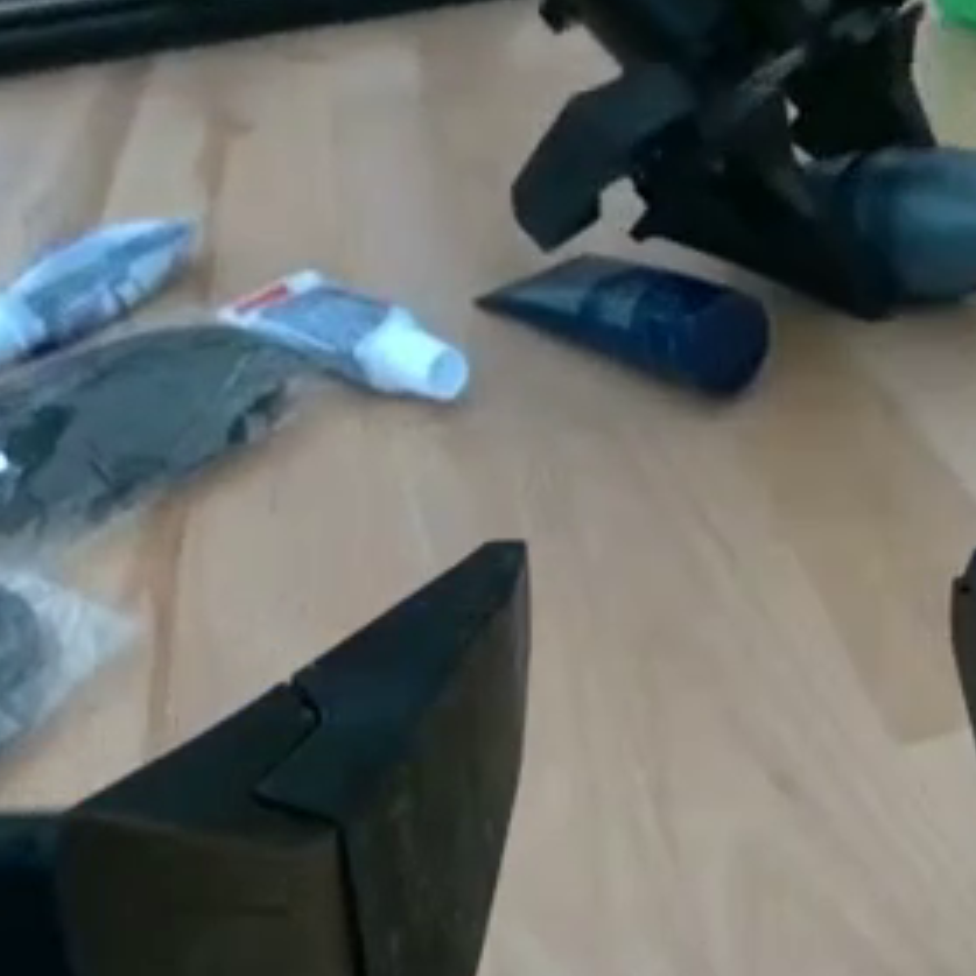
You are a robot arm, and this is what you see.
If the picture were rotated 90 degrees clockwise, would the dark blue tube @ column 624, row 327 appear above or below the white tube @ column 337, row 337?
below

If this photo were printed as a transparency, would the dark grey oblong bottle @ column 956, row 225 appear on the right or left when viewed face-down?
left

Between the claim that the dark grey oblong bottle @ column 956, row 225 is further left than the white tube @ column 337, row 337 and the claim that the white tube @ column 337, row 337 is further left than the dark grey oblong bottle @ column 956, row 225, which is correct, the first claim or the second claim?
the second claim

